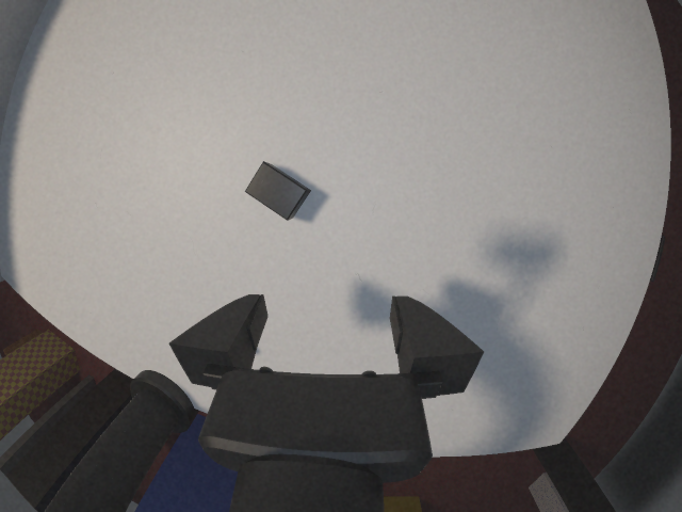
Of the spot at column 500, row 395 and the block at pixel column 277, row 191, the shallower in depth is the block at pixel column 277, row 191.
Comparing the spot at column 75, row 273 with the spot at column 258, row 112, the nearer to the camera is the spot at column 258, row 112.
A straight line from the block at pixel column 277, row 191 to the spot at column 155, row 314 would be 185 mm long.
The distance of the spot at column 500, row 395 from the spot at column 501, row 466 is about 2030 mm.
